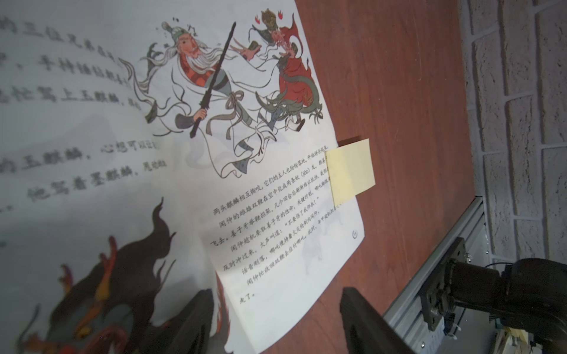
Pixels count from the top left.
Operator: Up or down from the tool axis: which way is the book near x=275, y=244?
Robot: down
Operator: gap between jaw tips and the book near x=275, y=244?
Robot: 62mm
